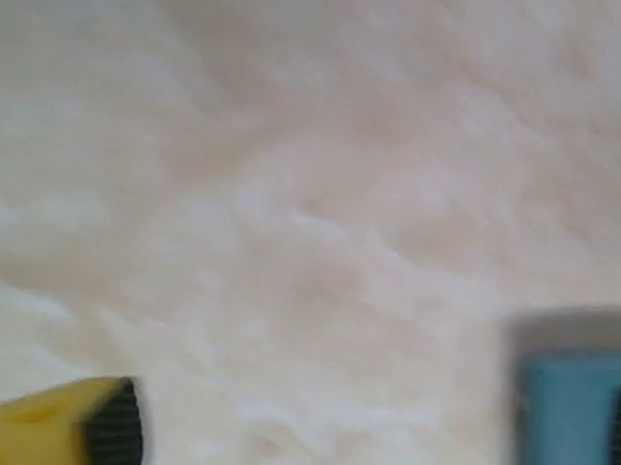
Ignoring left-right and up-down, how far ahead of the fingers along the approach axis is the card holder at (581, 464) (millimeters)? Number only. 107
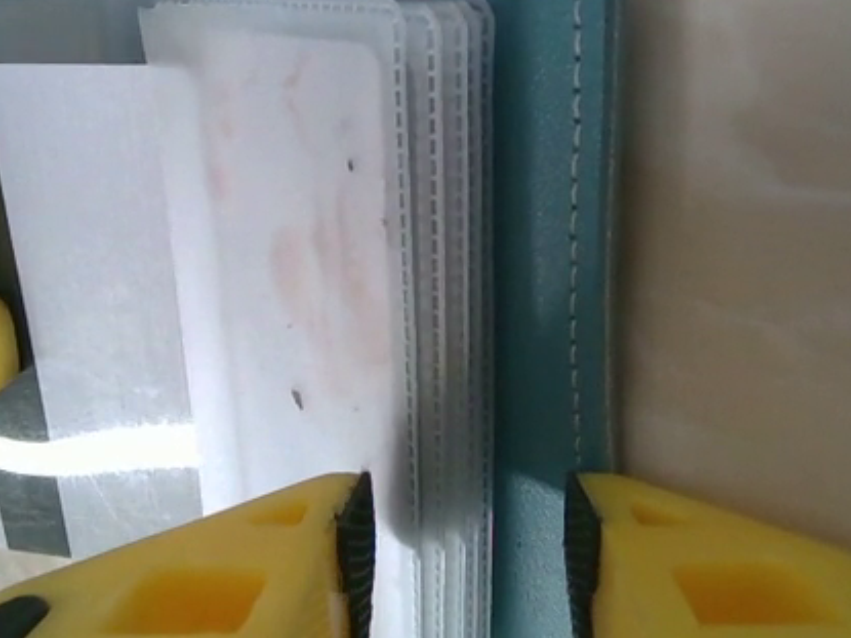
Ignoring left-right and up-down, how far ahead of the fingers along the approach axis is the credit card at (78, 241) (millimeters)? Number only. 38
